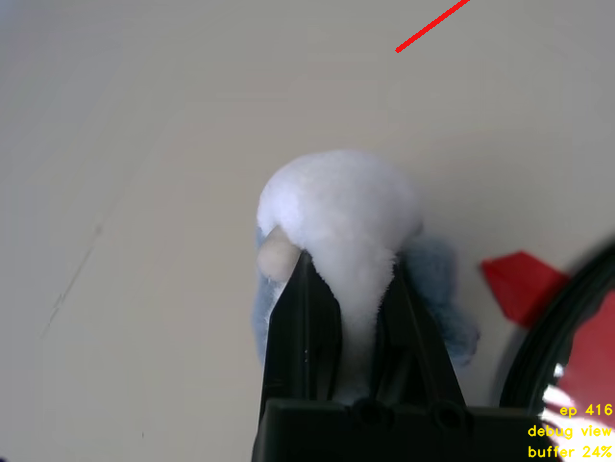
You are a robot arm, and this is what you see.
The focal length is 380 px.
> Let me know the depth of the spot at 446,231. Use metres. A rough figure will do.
0.18
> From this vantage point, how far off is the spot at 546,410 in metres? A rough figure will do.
0.15
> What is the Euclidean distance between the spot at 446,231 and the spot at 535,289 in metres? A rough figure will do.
0.04
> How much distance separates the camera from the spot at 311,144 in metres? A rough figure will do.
0.23
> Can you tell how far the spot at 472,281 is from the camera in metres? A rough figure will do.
0.17
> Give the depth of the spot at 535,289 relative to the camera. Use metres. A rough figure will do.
0.16
